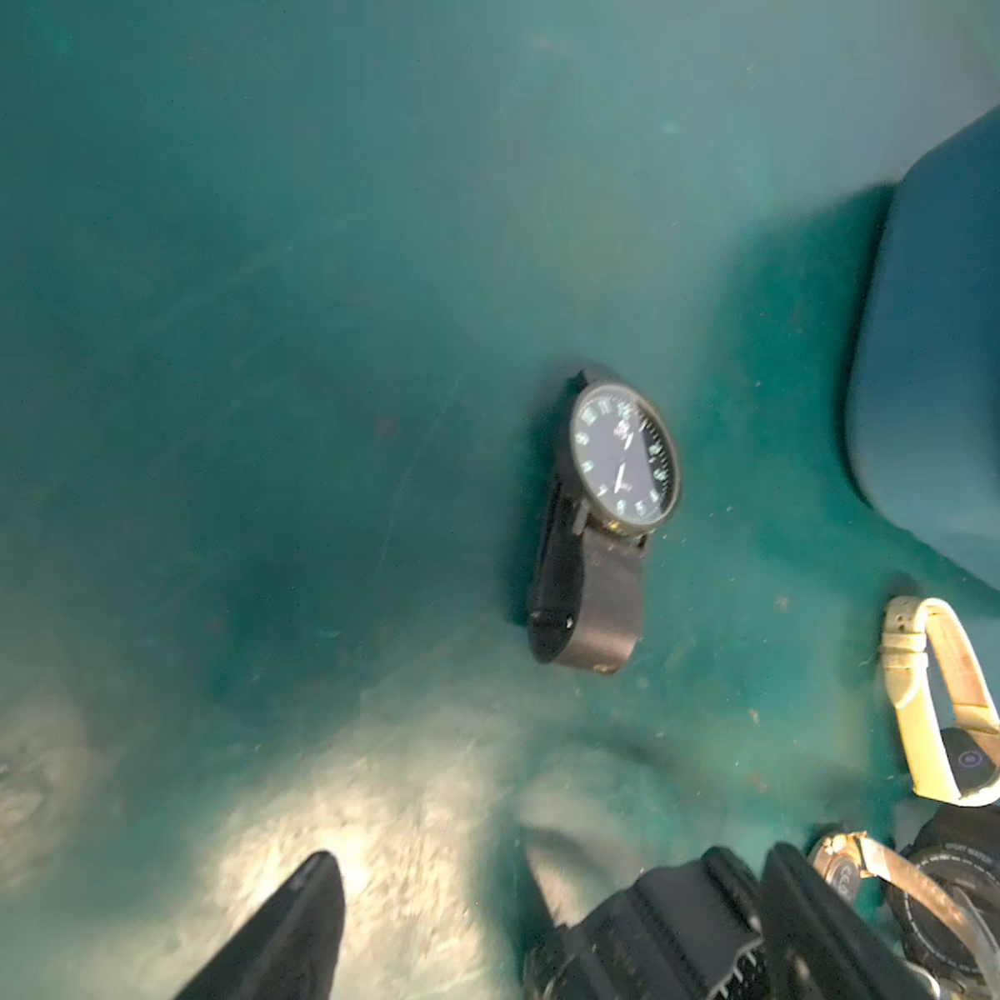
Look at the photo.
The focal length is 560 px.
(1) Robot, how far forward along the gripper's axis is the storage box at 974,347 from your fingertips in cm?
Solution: 10.3
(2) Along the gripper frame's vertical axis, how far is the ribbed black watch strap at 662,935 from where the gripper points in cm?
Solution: down 5.3
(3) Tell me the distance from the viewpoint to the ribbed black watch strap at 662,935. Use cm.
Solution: 13.2
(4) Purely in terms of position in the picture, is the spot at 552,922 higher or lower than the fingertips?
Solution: lower
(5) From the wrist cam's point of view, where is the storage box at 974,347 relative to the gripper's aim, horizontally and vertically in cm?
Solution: right 12.2, up 5.8
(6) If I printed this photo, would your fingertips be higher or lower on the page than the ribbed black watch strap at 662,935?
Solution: higher
